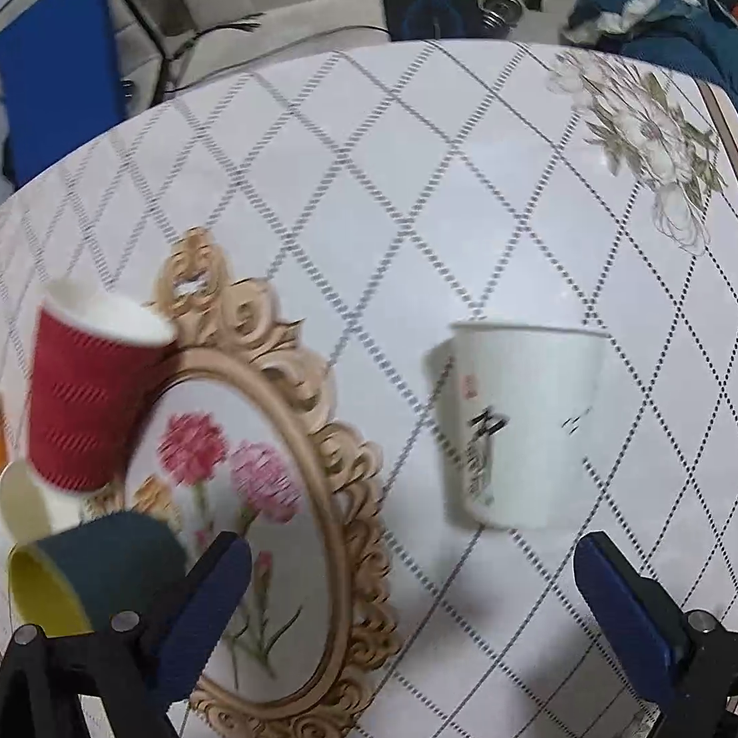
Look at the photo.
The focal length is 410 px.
Q1. Going sideways from the right border of the picture to the red cup at [98, 347], would the path cross the white cup at [524, 380]'s horizontal position?
A. no
B. yes
A1. B

Q2. Drawing a vertical divider line midway between the white cup at [524, 380] and the red cup at [98, 347], which side of it is the white cup at [524, 380] on, right or left?
A. left
B. right
A2. B

